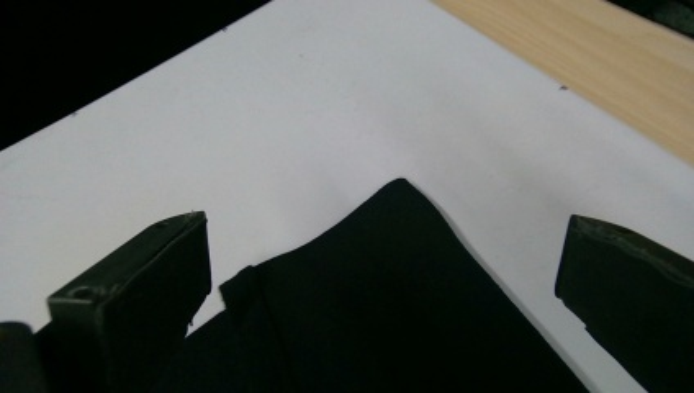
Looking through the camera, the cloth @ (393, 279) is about 151 millimetres away.
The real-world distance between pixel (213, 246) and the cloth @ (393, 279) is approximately 92 millimetres.
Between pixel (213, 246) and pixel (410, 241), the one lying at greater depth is pixel (213, 246).
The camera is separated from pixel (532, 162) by 168 millimetres.
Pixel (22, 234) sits 209 millimetres from the camera.
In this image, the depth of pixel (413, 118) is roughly 195 millimetres.
